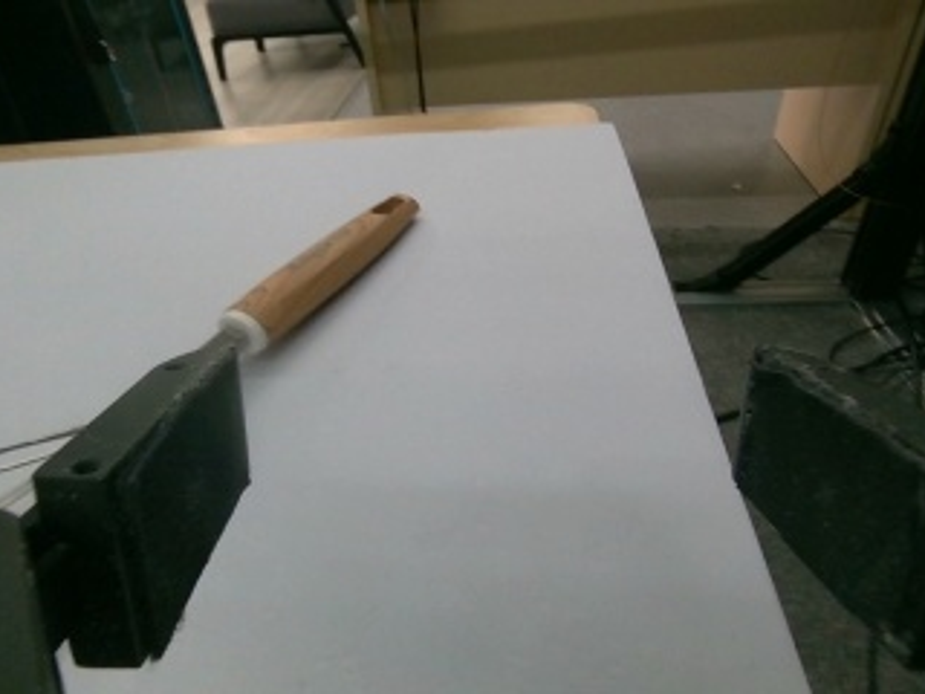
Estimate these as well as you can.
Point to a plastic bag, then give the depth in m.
The camera can't see the plastic bag from here.
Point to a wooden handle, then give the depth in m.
(322, 267), 0.247 m
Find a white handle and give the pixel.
The camera can't see the white handle from here.
